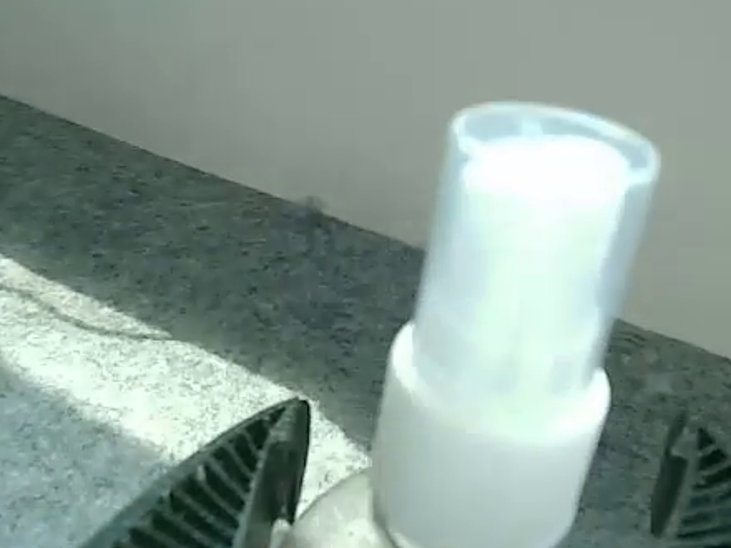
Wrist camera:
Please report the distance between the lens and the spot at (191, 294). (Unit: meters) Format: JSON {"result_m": 0.279}
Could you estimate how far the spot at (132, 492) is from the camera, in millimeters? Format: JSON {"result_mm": 205}
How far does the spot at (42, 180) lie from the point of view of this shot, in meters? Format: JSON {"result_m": 0.331}
